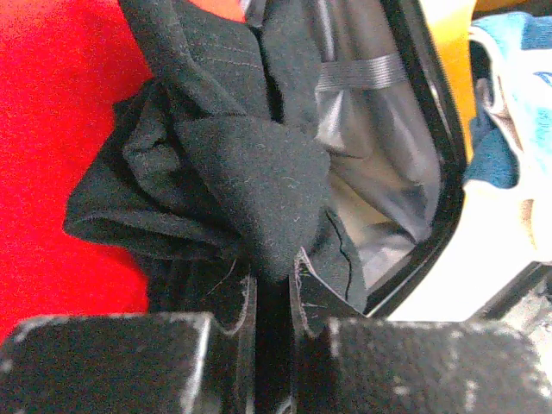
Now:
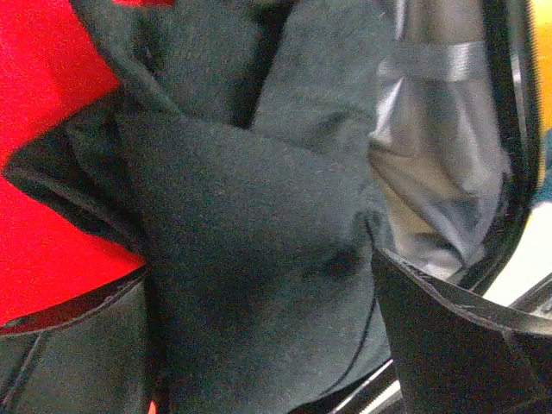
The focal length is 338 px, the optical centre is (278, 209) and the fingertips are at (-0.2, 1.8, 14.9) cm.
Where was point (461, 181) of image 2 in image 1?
[406, 173]
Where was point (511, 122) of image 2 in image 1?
[435, 117]
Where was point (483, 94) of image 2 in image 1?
[407, 96]
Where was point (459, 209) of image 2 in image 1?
[408, 197]
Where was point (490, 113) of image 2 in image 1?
[417, 111]
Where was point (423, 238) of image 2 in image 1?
[380, 227]
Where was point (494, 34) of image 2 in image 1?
[404, 47]
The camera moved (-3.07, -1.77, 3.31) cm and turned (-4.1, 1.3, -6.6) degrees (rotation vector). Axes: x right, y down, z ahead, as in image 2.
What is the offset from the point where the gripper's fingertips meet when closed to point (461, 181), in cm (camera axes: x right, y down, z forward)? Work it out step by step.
Same point in image 1: (406, 173)
Lens distortion: small
With the camera's turn undone = (406, 173) rotated by (4.1, -1.3, 6.6) degrees = (403, 163)
Parallax in x = 403 - 461 = -58 px
Pixels from centre = 403 - 278 = 125 px
Depth = (focal length · move right - pixels from centre · move ahead) / parallax = (338 · (-3.07) - 125 · 3.31) / (-58) = (-1037.66 - 413.75) / (-58) = -1451.41 / (-58) = 25.0 cm
Right of the camera = (x - centre x) · depth / focal length = (461 - 278) · 25.0 / 338 = 13.5 cm
Down from the camera = (y - centre y) · depth / focal length = (181 - 209) · 25.0 / 338 = -2.1 cm
Offset = (right, down, depth) - fingertips = (13.5, -2.1, 25.0) - (-0.2, 1.8, 14.9) = (13.7, -3.9, 10.1) cm
Is that point where the fingertips would close? no
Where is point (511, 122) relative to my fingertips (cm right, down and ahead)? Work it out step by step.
Same point in image 1: (435, 117)
Lens distortion: small
With the camera's turn undone = (435, 117) rotated by (4.1, -1.3, 6.6) degrees = (440, 110)
Parallax in x = 440 - 511 = -71 px
Pixels from centre = 440 - 278 = 162 px
Depth = (focal length · move right - pixels from centre · move ahead) / parallax = (338 · (-3.07) - 162 · 3.31) / (-71) = (-1037.66 - 536.22) / (-71) = -1573.88 / (-71) = 22.2 cm
Right of the camera = (x - centre x) · depth / focal length = (511 - 278) · 22.2 / 338 = 15.3 cm
Down from the camera = (y - centre y) · depth / focal length = (122 - 209) · 22.2 / 338 = -5.7 cm
Offset = (right, down, depth) - fingertips = (15.3, -5.7, 22.2) - (-0.2, 1.8, 14.9) = (15.5, -7.5, 7.3) cm
Is that point where the fingertips would close? no
